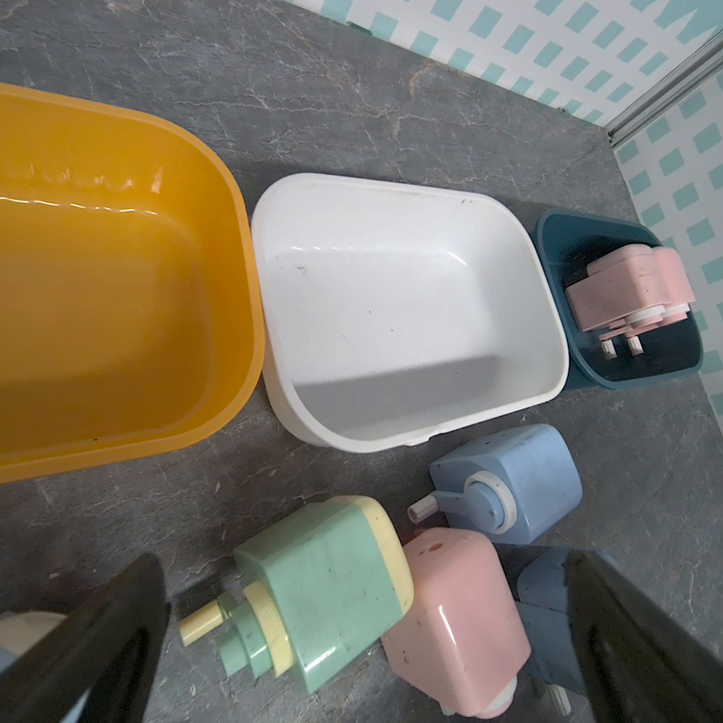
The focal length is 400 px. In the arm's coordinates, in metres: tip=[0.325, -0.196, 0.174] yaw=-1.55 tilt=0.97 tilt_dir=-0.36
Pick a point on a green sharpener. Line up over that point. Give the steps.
Green sharpener: pixel (326, 576)
Spot straight below the gripper: (256, 559)
Error right in the picture ≈ 0.028 m
Error up in the picture ≈ -0.007 m
Picture right, in the arm's axes = (cos(yaw), sin(yaw)) = (cos(-1.55), sin(-1.55)) = (0.021, -1.000)
Picture up, in the arm's axes = (-sin(yaw), cos(yaw)) = (1.000, 0.021)
Move = error right × picture right + error up × picture up = 0.028 × (0.021, -1.000) + (-0.007) × (1.000, 0.021) = (-0.006, -0.028) m
Goal = tip + move = (0.325, -0.196) + (-0.006, -0.028) = (0.319, -0.224) m
Distance to move = √((-0.006)² + (-0.028)²) = 0.029 m
Lined up before moving (within 0.02 m)? 0.029 ≥ 0.02, so no
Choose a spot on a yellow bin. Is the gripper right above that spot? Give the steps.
Yellow bin: pixel (239, 239)
Spot straight below the gripper: (256, 559)
Error right in the picture ≈ -0.023 m
Error up in the picture ≈ 0.145 m
Picture right, in the arm's axes = (cos(yaw), sin(yaw)) = (cos(-1.55), sin(-1.55)) = (0.021, -1.000)
Picture up, in the arm's axes = (-sin(yaw), cos(yaw)) = (1.000, 0.021)
Move = error right × picture right + error up × picture up = -0.023 × (0.021, -1.000) + 0.145 × (1.000, 0.021) = (0.145, 0.026) m
Goal = tip + move = (0.325, -0.196) + (0.145, 0.026) = (0.470, -0.170) m
Distance to move = √(0.145² + 0.026²) = 0.147 m
Lined up (within 0.02 m)? 0.147 ≥ 0.02, so no
